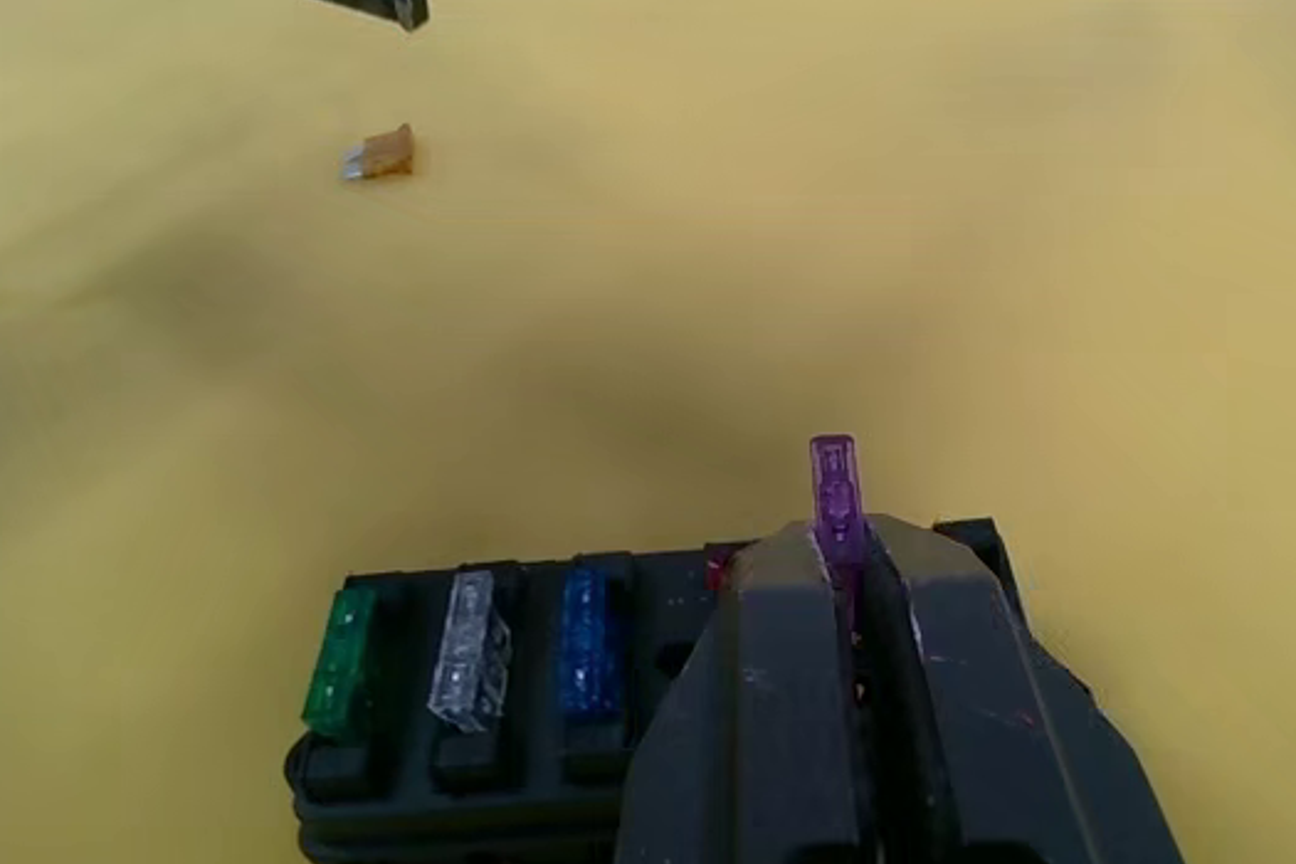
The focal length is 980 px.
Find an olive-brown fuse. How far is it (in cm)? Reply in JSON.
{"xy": [378, 154], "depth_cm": 26.2}
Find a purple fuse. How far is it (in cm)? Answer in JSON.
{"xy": [833, 502], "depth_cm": 9.7}
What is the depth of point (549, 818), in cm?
12.2
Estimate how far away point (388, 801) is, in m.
0.120
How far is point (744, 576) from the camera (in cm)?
7.9
